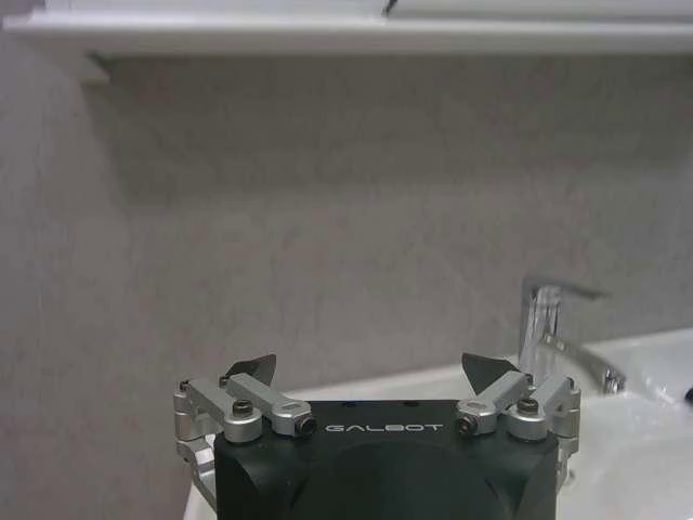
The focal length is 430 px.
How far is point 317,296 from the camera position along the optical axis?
1.599ft

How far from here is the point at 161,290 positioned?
454mm

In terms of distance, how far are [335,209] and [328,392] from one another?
0.706ft

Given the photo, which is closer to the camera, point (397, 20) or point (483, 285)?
point (397, 20)

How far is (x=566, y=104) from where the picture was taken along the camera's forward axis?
515 millimetres

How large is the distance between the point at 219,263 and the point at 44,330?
19.0 centimetres

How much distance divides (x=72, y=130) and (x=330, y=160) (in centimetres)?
25.7

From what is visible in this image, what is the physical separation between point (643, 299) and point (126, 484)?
2.315 ft

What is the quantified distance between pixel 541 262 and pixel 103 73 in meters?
0.532

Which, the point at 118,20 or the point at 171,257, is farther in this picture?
the point at 171,257

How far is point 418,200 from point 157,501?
0.463m

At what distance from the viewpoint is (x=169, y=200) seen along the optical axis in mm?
441

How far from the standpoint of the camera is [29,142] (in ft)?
1.344

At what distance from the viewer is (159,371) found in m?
0.467

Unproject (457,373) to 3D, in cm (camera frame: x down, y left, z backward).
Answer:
(13.4, -13.6, -52.9)

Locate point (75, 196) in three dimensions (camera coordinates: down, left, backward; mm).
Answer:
(-68, 273, -424)

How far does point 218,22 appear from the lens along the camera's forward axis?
33.3 centimetres

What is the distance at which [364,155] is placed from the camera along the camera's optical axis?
1.546ft

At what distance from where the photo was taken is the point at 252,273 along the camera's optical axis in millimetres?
469

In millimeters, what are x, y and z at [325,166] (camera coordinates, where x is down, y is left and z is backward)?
(-107, 25, -465)

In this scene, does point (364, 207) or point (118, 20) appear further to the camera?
point (364, 207)
